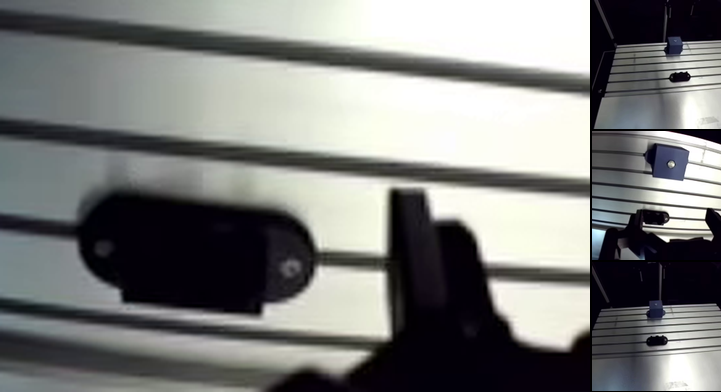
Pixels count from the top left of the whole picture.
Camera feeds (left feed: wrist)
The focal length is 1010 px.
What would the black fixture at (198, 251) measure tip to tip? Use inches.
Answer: 4.1 in
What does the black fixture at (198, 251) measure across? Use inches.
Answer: 1.9 in
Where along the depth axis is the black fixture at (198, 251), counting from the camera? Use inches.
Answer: 16.9 in
